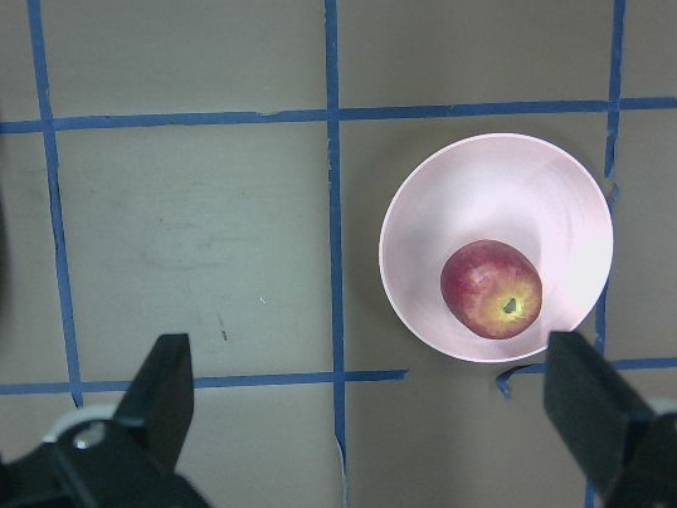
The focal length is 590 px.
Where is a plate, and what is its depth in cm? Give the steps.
Position in the image: (503, 182)
Endpoints: (379, 248), (612, 248)
Size in the image = 612 - 379 = 233 px
Real size ≈ 19.7 cm
Depth = focal length · real size / size in the image = 590 · 19.7 / 233 = 49.9 cm
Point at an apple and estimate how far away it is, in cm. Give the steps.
Position in the image: (491, 291)
Endpoints: (455, 253), (529, 326)
Size in the image = √((529 - 455)² + (326 - 253)²) = 104 px
Real size ≈ 8.0 cm
Depth = focal length · real size / size in the image = 590 · 8.0 / 104 = 45.4 cm
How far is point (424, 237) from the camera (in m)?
0.510
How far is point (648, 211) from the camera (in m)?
0.518
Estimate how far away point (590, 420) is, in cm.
11.9
